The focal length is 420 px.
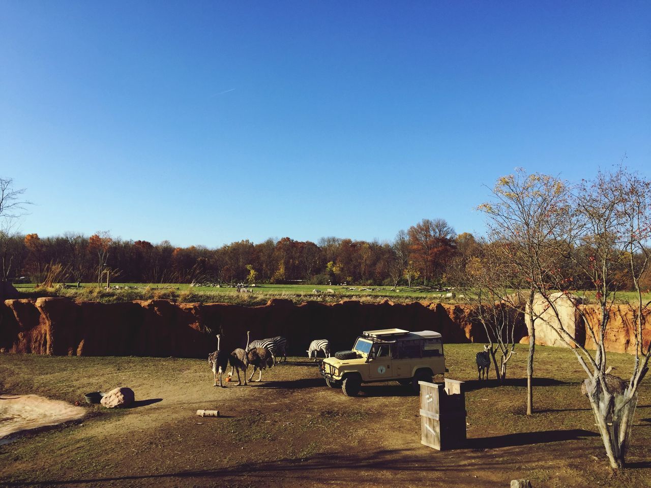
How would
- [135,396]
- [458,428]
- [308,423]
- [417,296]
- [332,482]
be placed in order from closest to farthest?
[332,482]
[458,428]
[308,423]
[135,396]
[417,296]

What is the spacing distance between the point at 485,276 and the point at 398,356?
4630 millimetres

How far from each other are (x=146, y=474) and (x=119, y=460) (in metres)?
1.15

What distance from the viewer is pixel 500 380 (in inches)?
694

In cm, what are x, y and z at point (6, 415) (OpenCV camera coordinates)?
(-1044, 560, 1364)

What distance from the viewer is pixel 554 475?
28.7 ft

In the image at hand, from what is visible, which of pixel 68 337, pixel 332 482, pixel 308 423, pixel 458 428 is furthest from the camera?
pixel 68 337

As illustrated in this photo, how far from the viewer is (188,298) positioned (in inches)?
1115

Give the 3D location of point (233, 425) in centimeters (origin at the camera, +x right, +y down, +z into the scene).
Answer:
(-269, 533, 1221)

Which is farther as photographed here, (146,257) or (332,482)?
(146,257)

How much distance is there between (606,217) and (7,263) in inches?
2074

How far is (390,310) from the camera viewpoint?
104 feet

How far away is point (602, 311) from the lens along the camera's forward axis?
935 cm

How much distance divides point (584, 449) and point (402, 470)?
471cm

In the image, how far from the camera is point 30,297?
26359 millimetres

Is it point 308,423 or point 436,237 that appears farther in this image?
point 436,237

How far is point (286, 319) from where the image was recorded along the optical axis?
2811 cm

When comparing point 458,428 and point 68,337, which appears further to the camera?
point 68,337

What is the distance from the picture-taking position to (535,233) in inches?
484

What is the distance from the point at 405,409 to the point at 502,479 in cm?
546

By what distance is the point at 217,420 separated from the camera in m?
12.6

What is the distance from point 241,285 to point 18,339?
23960mm

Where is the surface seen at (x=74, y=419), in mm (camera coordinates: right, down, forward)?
(-7788, 5442, 12898)
